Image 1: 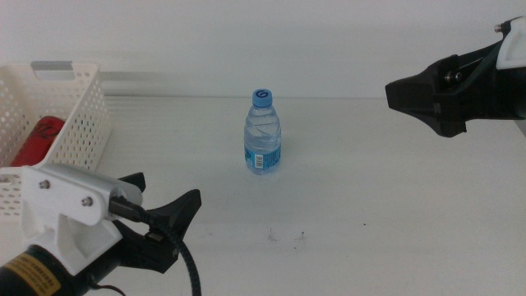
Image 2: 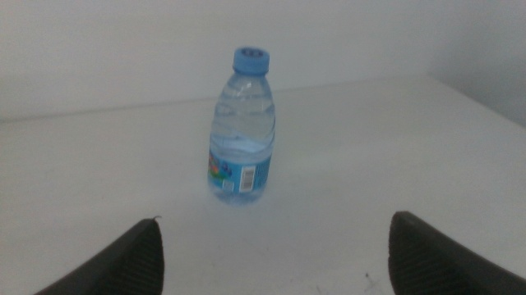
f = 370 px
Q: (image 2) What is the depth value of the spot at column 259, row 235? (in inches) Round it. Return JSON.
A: {"value_in": 14}
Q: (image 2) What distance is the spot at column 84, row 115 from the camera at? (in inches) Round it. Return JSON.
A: {"value_in": 20}
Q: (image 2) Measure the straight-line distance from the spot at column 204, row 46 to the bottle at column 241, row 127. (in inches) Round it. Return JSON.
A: {"value_in": 10}
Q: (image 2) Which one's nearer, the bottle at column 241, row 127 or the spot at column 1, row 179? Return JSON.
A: {"value": "bottle at column 241, row 127"}
